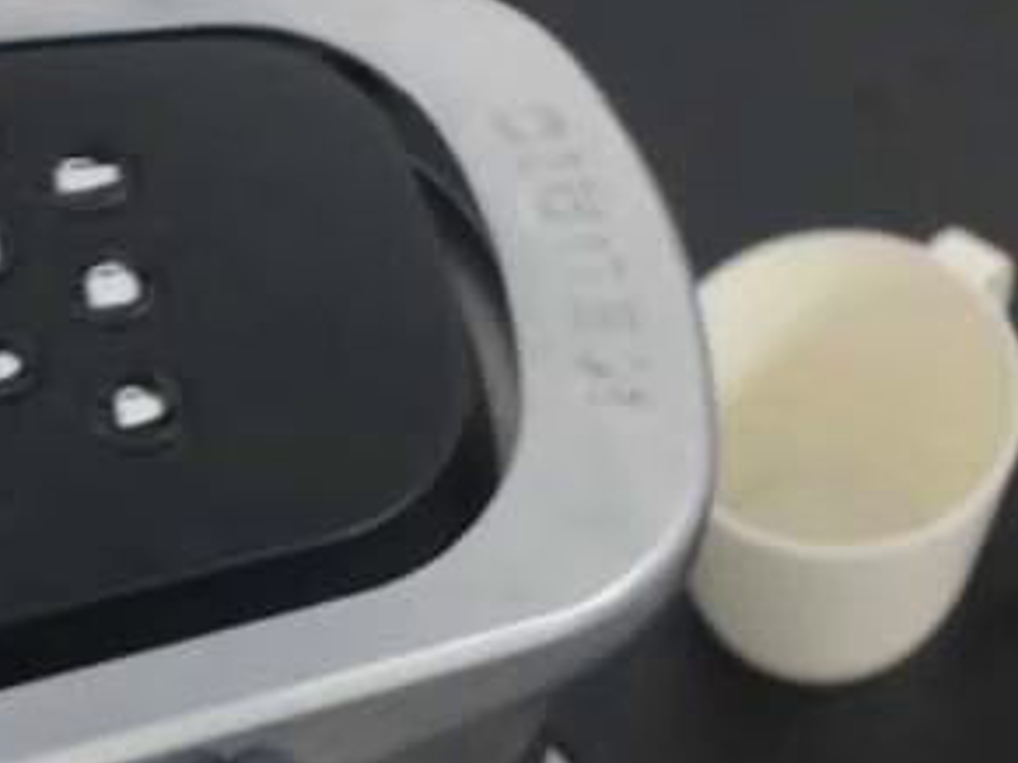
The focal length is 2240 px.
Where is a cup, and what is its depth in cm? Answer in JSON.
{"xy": [869, 365], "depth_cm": 49.9}
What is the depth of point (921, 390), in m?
0.494
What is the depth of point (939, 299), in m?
0.480
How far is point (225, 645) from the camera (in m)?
0.230
